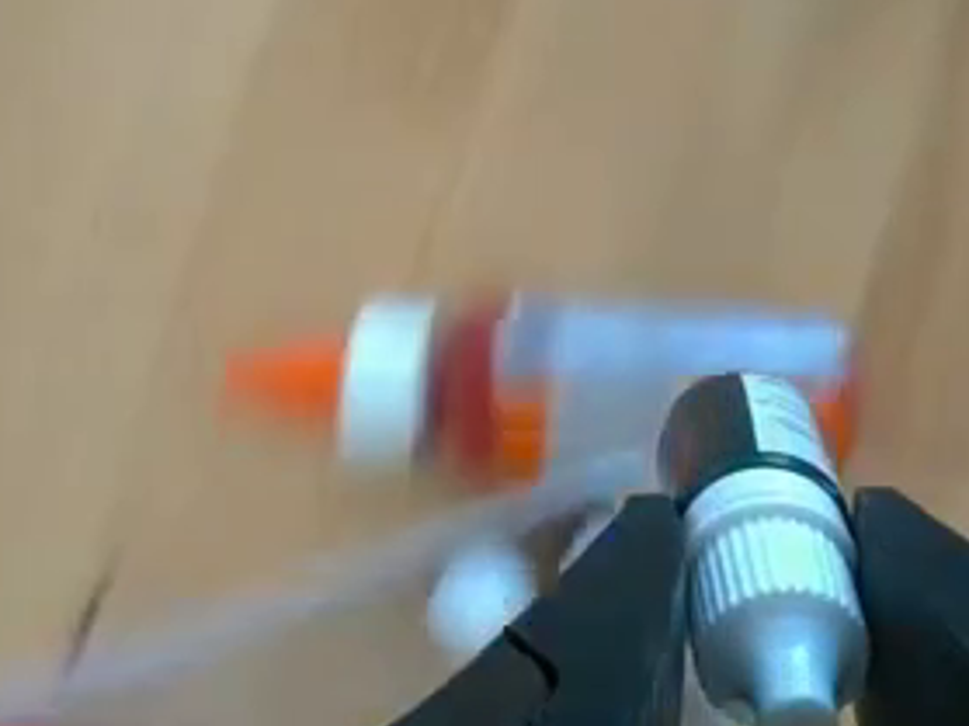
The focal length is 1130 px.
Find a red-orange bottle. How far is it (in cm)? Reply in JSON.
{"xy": [512, 383], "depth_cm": 20.8}
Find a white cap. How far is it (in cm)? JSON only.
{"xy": [394, 328], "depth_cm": 21.7}
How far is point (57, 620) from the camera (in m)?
0.23
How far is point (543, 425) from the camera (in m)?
0.21
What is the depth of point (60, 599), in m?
0.23
